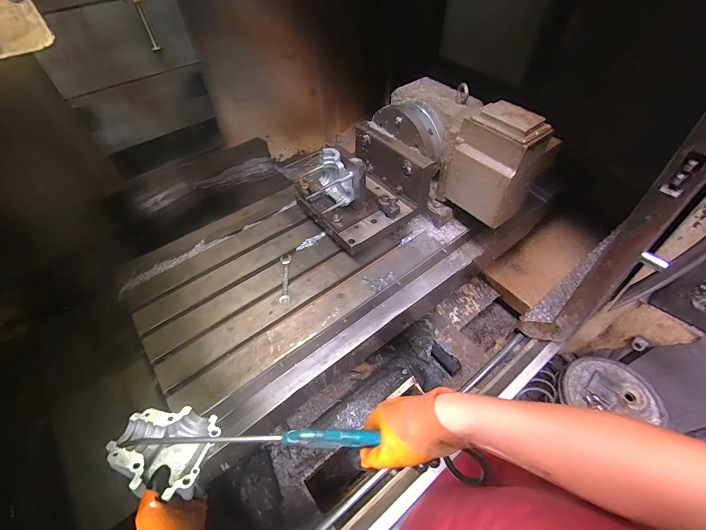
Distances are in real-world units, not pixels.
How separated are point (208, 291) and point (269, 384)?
1.172 ft

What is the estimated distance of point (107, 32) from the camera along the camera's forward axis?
127.1 centimetres

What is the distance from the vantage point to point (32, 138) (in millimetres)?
1389

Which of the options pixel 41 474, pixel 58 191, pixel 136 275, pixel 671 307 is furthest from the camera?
pixel 58 191

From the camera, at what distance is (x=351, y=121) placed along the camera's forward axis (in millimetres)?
2262

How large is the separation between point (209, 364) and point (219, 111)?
1481 millimetres

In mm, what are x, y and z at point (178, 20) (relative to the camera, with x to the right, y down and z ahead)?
(-698, -979, 1350)

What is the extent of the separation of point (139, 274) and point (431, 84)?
3.591 ft

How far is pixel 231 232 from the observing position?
47.82 inches

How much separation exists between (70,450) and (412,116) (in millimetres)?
1228

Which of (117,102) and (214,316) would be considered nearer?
(214,316)

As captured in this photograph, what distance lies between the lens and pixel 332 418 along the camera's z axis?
49.36 inches

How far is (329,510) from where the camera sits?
3.584 feet

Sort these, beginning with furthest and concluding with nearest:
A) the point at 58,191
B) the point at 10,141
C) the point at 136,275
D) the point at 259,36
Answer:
the point at 259,36, the point at 58,191, the point at 10,141, the point at 136,275

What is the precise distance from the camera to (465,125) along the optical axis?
92.2 centimetres

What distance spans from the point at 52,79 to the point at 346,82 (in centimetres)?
134.5

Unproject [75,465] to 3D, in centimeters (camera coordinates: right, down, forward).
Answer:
(-65.3, 47.2, 79.5)

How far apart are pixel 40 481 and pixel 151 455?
503mm

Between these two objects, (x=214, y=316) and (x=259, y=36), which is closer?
(x=214, y=316)

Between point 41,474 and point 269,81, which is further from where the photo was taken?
point 269,81

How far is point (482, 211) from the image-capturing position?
0.993 meters

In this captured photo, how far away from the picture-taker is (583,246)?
61.84 inches

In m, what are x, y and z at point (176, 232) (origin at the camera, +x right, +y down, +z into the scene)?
(-1.059, -0.198, 2.027)
